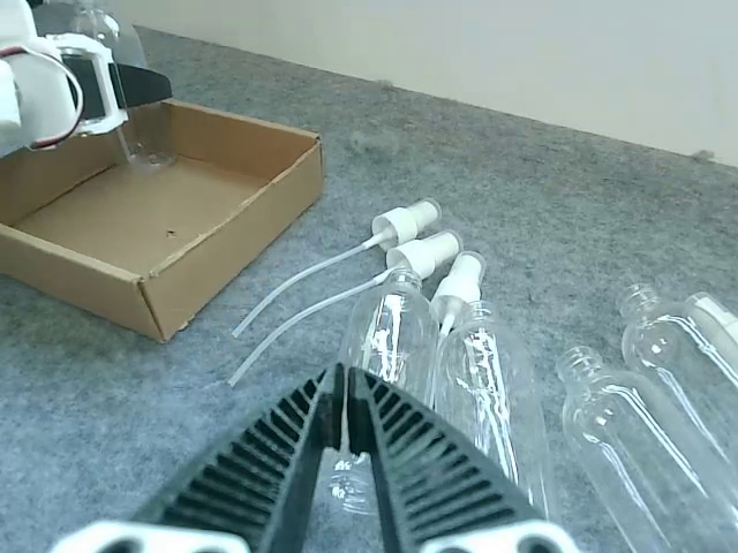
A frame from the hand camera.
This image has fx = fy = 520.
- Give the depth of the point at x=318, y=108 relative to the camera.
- Roughly 44.0cm.
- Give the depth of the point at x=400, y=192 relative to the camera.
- Roughly 35.2cm.
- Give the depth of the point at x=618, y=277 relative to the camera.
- Roughly 29.5cm.
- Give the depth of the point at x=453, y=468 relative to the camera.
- Roughly 9.2cm.
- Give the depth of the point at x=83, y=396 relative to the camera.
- Roughly 22.8cm.
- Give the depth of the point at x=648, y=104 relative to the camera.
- Roughly 39.1cm.
